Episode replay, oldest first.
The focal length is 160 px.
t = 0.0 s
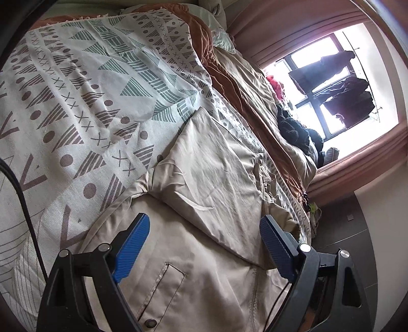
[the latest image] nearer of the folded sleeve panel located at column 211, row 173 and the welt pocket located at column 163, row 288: The welt pocket.
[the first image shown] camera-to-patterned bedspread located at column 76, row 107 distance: 6 in.
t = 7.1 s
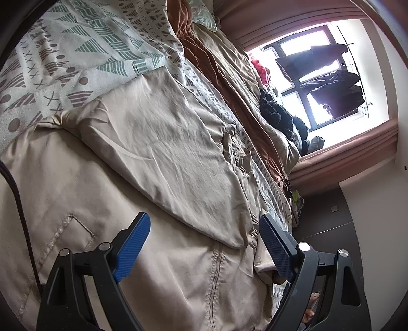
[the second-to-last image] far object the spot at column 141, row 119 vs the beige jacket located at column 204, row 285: The spot at column 141, row 119.
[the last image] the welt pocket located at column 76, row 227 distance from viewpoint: 4 in.
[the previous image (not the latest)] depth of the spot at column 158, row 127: 10 in.
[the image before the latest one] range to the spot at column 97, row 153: 6 in.
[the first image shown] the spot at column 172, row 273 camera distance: 6 in.
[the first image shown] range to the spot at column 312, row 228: 54 in.
